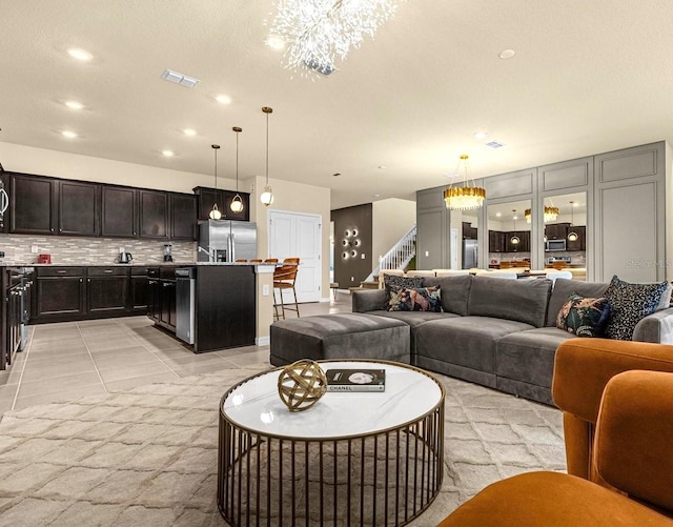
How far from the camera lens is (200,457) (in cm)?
179

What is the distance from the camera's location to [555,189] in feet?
23.2

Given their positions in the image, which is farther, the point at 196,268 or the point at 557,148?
the point at 557,148

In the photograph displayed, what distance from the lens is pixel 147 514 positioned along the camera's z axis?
1380 mm

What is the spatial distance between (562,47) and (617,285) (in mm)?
2147

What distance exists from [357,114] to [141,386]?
379cm

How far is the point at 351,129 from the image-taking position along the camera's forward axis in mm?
5273

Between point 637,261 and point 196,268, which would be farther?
point 637,261

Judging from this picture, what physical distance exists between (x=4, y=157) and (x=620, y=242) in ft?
32.6

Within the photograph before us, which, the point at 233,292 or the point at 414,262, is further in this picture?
the point at 414,262

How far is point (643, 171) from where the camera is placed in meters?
5.94

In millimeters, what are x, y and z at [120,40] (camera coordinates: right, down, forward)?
(-1825, -1883, 3182)

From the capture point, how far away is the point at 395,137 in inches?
219

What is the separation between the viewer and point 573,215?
6.91 meters

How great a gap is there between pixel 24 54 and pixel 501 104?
4828 mm

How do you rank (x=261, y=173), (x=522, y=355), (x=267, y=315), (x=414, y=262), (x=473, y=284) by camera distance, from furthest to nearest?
(x=414, y=262) → (x=261, y=173) → (x=267, y=315) → (x=473, y=284) → (x=522, y=355)

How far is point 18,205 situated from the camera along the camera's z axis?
224 inches

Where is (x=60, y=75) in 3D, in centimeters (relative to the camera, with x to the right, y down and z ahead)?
(-274, -187, 374)

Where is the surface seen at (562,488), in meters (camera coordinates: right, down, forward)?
(0.48, 0.48, 0.80)

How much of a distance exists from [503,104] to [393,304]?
107 inches

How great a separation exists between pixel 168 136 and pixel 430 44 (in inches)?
155

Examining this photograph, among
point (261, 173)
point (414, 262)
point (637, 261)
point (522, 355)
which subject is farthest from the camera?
point (414, 262)

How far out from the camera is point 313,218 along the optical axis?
352 inches
